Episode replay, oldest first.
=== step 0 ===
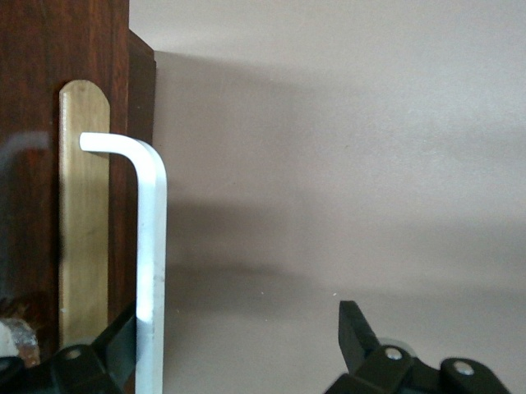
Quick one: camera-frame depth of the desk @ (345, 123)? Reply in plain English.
Maybe 259 mm.

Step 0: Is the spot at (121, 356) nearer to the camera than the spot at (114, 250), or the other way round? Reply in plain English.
Looks like the spot at (121, 356).

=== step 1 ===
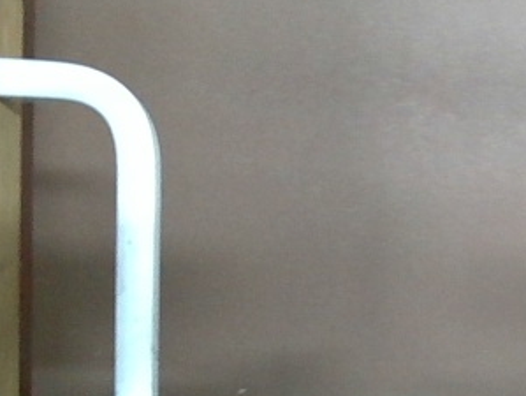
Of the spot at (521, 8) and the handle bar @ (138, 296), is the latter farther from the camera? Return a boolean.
False

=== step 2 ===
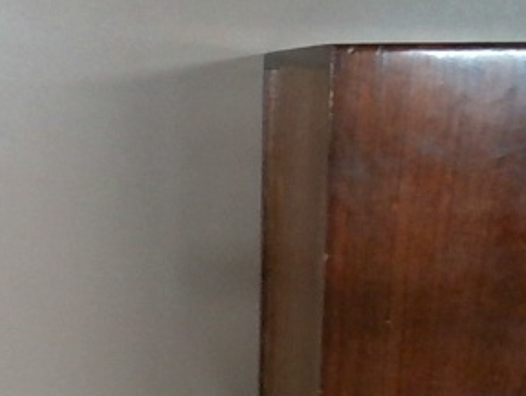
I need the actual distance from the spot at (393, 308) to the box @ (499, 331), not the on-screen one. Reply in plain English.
roughly 64 mm

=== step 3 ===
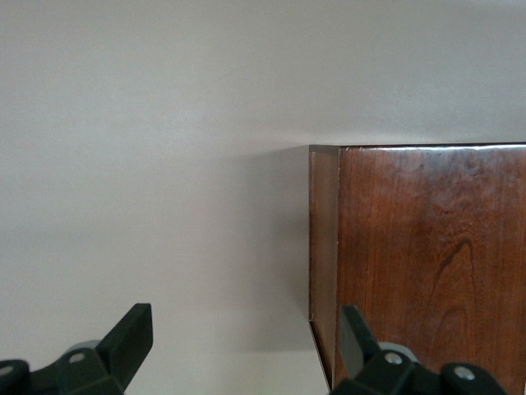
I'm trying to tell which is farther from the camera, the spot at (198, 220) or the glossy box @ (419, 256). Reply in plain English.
That's the spot at (198, 220).

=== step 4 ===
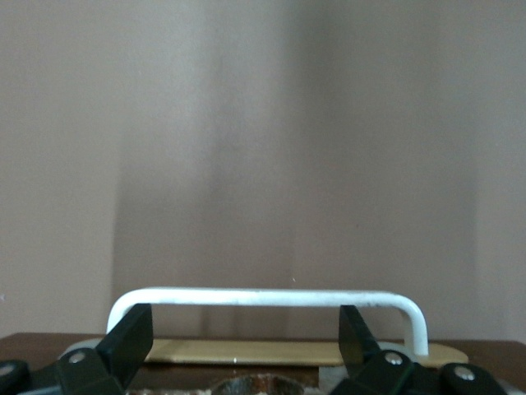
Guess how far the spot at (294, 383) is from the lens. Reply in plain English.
The spot at (294, 383) sits about 150 mm away.

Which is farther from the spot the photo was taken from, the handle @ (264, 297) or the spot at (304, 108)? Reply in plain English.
The spot at (304, 108) is the more distant one.

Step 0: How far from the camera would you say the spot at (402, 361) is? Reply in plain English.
Depth: 101 mm.

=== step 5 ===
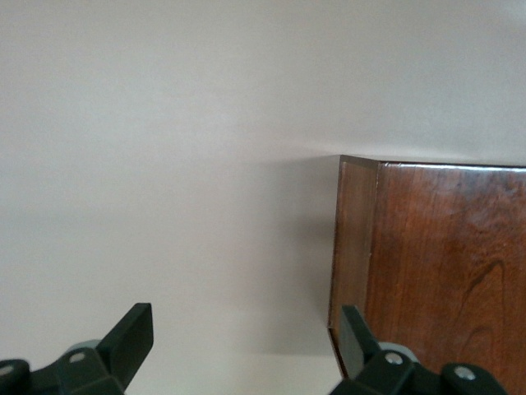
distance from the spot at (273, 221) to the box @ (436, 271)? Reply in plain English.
Estimated: 294 mm.

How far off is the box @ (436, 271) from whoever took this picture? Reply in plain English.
Estimated at 391 mm.

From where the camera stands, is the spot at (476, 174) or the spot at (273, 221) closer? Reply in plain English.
The spot at (476, 174), it seems.

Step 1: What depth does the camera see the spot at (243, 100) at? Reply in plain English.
The camera is 288 mm from the spot at (243, 100).

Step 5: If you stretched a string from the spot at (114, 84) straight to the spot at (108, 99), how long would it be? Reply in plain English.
It's about 30 mm.

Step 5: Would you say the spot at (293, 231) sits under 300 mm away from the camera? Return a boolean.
False

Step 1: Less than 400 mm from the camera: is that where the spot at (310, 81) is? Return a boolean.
True

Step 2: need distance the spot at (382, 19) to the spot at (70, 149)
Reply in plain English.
It's about 275 mm.

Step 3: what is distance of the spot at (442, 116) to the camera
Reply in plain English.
It's 569 mm away.

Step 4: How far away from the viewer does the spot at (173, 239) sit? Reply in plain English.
That's 310 mm.

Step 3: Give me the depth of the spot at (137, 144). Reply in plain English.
Looks like 565 mm.

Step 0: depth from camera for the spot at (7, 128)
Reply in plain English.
111 mm.

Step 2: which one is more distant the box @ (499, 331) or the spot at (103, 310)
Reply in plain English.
The spot at (103, 310) is further.

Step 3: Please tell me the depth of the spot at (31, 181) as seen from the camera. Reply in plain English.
About 572 mm from the camera.

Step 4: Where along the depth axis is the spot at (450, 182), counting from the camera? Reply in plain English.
About 308 mm.

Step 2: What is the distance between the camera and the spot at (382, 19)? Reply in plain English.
600 mm or so.

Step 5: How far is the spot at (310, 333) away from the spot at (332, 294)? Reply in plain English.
They're about 98 mm apart.

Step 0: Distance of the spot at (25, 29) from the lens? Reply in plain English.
Depth: 115 mm.

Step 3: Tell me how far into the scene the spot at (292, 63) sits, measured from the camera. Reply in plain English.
It's roughly 548 mm from the lens.

